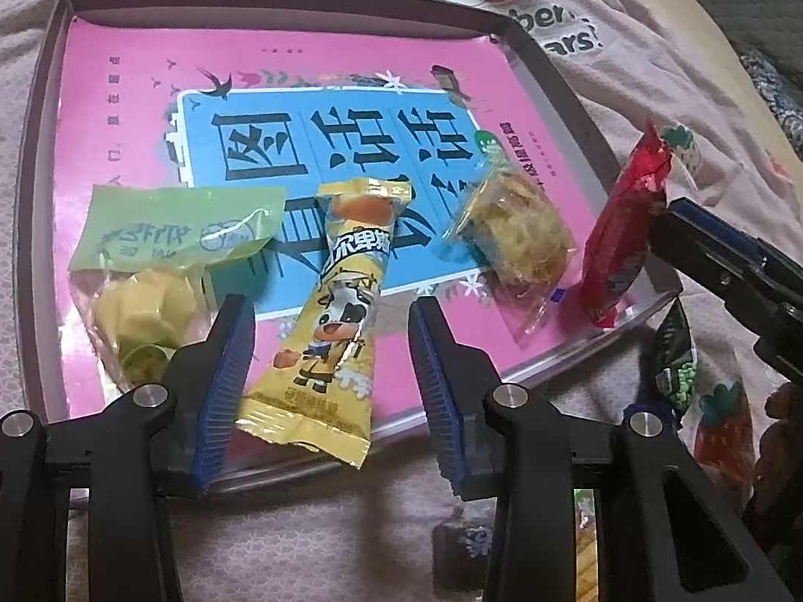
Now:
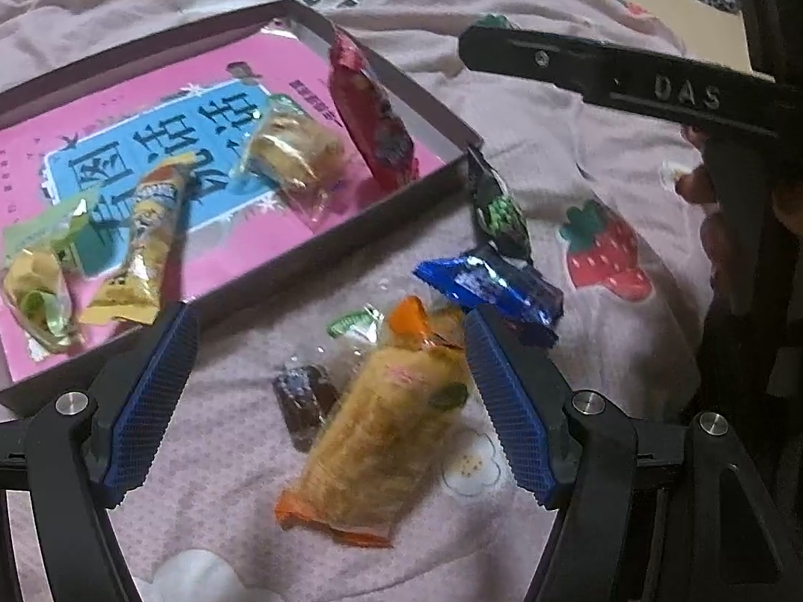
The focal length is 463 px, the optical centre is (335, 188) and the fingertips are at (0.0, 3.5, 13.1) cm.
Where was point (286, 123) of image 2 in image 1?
[526, 194]
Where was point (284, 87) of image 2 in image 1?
[494, 126]
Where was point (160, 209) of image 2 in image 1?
[378, 273]
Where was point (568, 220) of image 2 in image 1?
[712, 393]
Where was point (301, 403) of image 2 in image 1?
[480, 565]
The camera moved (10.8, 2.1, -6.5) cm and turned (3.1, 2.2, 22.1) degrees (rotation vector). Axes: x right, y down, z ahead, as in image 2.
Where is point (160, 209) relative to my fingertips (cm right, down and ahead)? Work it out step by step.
In image 1: (378, 273)
Lens distortion: small
With the camera's turn undone = (378, 273) rotated by (-3.1, -2.2, -22.1) degrees = (395, 279)
Shift in x = 395 - 160 = 235 px
Pixels from centre = 395 - 335 = 60 px
Depth = (focal length * move right - pixels from centre * move ahead) / shift = (463 * 10.8 - 60 * (-6.5)) / 235 = (5000.4 - (-390)) / 235 = 5390.4 / 235 = 22.9 cm
Right of the camera ≈ -9.1 cm
Down from the camera ≈ 1.1 cm
Offset = (right, down, depth) - fingertips = (-9.1, 1.1, 22.9) - (0.0, 3.5, 13.1) = (-9.1, -2.4, 9.8) cm
Would the fingertips close on that exact spot? no
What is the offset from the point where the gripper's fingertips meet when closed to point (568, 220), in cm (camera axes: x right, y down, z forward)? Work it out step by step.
In image 1: (712, 393)
Lens distortion: too large to triangulate
Estimated depth ≈ 25.8 cm
Right of the camera ≈ 14.3 cm
Down from the camera ≈ 1.9 cm
Offset = (right, down, depth) - fingertips = (14.3, 1.9, 25.8) - (0.0, 3.5, 13.1) = (14.3, -1.6, 12.7) cm
Would the fingertips close on that exact spot? no
